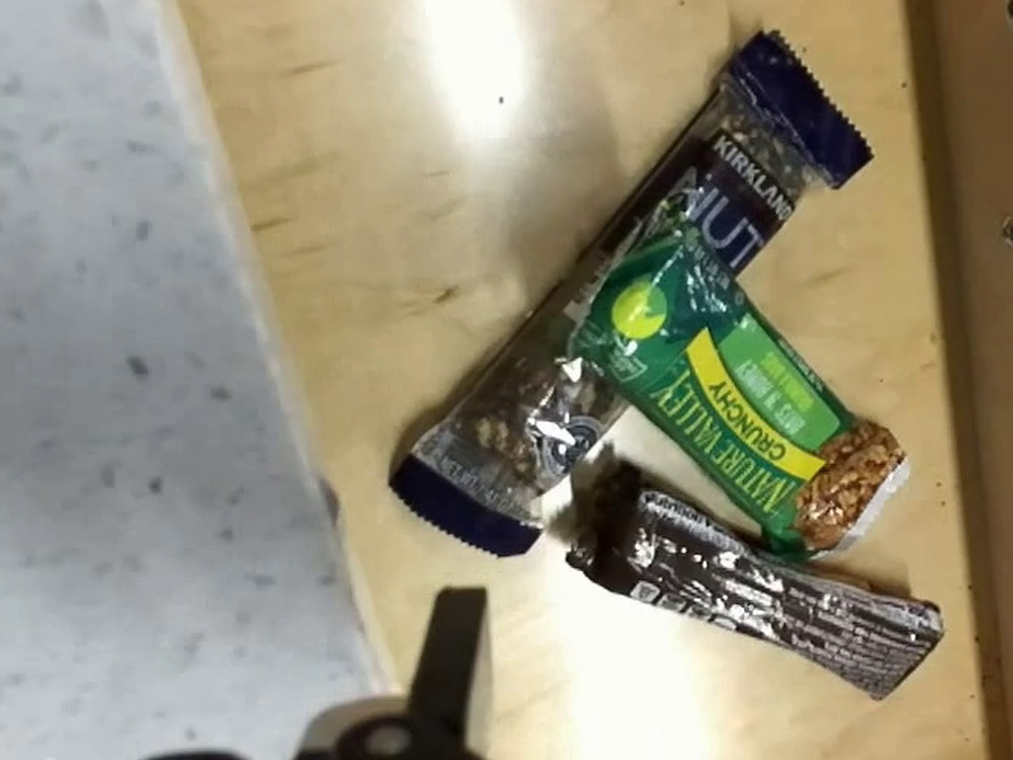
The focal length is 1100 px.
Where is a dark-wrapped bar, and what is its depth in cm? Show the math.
Pixel: (767, 596)
Opposite edges: (573, 505), (918, 666)
Size in pixels = √((918 − 573)² + (666 − 505)²) = 381 px
True size ≈ 12.1 cm
Depth = focal length × true size / size in pixels = 1100 × 12.1 / 381 = 34.9 cm
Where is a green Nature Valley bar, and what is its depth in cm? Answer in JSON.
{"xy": [729, 399], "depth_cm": 29.9}
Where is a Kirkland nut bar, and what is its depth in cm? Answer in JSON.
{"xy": [526, 407], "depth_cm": 30.1}
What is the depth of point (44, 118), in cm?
13.6
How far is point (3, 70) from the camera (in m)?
0.134
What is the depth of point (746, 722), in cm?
37.0
